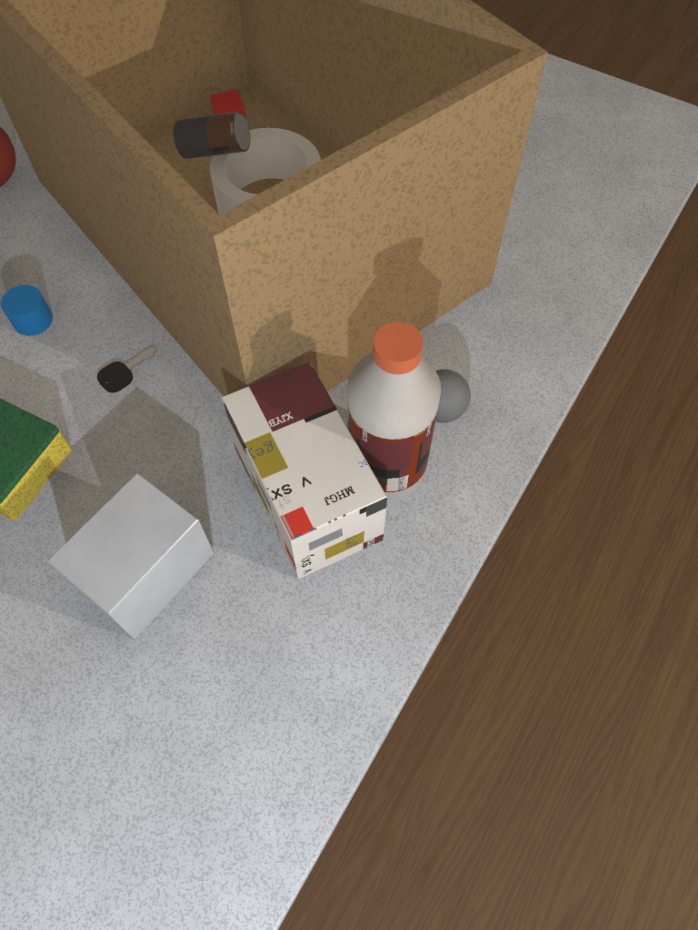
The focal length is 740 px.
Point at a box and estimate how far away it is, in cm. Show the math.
Position in the image: (134, 555)
Endpoints: (90, 601), (178, 504)
Apparent size = √((178 - 90)² + (601 - 504)²) = 131 px
Real size ≈ 8.3 cm
Depth = focal length × real size / apparent size = 740 × 8.3 / 131 = 46.9 cm
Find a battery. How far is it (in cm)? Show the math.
Position in the image: (212, 135)
Endpoints: (173, 140), (249, 130)
Apparent size = √((249 - 173)² + (140 - 130)²) = 77 px
Real size ≈ 6.9 cm
Depth = focal length × real size / apparent size = 740 × 6.9 / 77 = 66.3 cm
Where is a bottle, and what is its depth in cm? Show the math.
Position in the image: (394, 409)
Endpoints: (347, 410), (437, 410)
Apparent size = 437 - 347 = 90 px
Real size ≈ 5.9 cm
Depth = focal length × real size / apparent size = 740 × 5.9 / 90 = 48.5 cm
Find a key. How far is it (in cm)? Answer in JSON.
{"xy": [121, 372], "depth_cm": 62.5}
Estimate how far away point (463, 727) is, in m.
1.099
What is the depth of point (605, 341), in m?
0.644
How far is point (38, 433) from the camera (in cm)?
55.9
